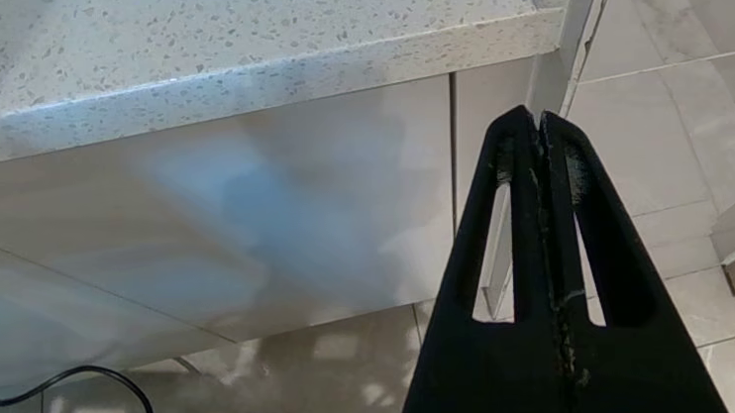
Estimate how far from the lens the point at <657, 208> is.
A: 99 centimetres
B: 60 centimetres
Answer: B
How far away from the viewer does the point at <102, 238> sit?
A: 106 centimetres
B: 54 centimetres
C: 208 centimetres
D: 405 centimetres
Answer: B
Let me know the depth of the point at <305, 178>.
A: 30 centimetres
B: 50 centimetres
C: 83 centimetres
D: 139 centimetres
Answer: B
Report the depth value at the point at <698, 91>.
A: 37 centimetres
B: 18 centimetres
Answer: A
